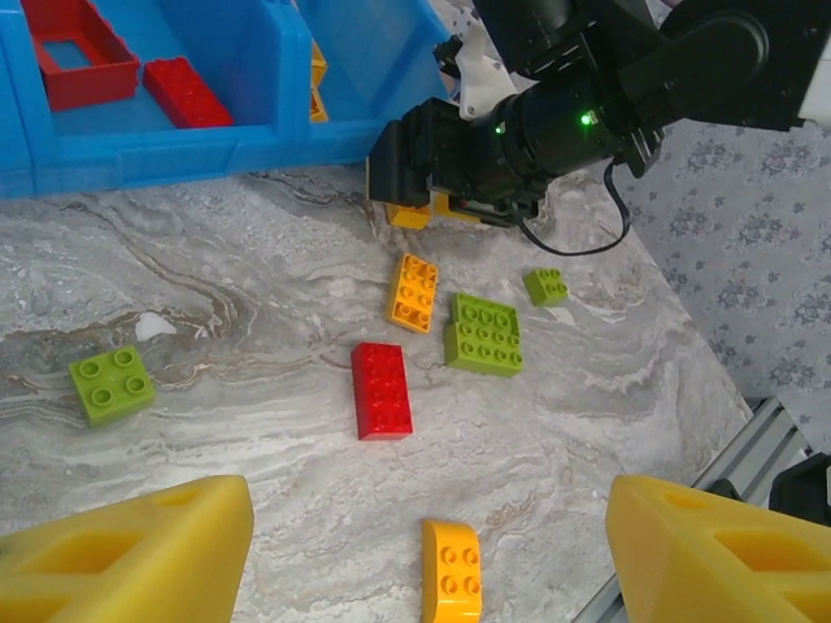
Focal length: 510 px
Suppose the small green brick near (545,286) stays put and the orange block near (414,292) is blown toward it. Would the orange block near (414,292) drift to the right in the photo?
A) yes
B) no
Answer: A
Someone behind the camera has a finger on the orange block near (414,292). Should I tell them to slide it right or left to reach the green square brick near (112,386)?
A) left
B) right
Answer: A
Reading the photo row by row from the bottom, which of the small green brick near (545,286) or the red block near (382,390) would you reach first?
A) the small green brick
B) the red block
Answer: B
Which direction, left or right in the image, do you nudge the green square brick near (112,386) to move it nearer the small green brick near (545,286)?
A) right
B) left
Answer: A
